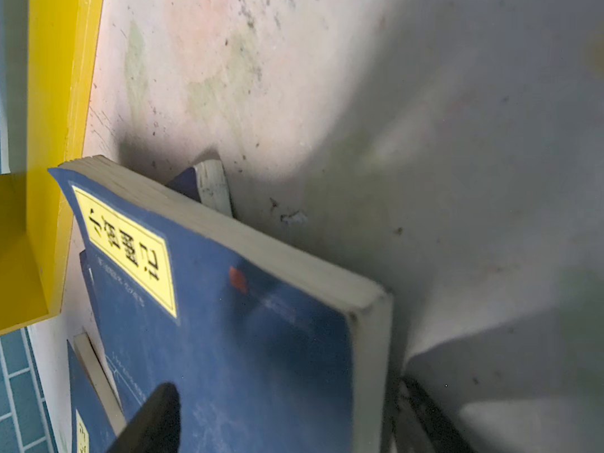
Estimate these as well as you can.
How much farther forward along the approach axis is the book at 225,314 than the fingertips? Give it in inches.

About 0.6 in along the axis.

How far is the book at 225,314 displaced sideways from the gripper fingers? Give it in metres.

That's 0.014 m to the left.

